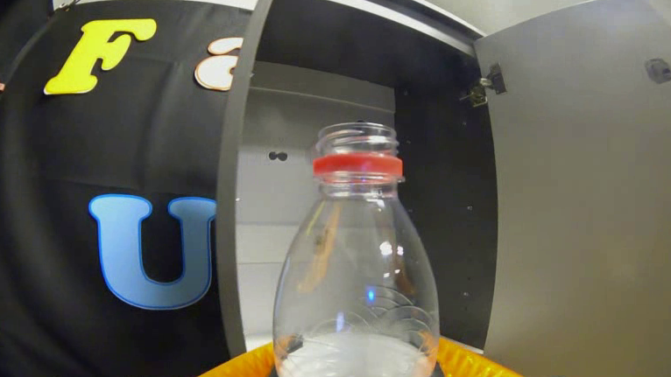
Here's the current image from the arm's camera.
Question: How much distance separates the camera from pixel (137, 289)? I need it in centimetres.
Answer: ~49.1 centimetres

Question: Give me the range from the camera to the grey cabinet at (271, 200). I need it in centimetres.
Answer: ~50.7 centimetres

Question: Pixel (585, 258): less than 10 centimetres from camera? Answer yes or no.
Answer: no

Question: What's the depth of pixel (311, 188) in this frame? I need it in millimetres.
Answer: ~541 millimetres

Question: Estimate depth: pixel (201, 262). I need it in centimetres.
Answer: ~58.0 centimetres

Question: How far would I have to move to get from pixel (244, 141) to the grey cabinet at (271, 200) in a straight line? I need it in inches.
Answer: ~5.4 inches

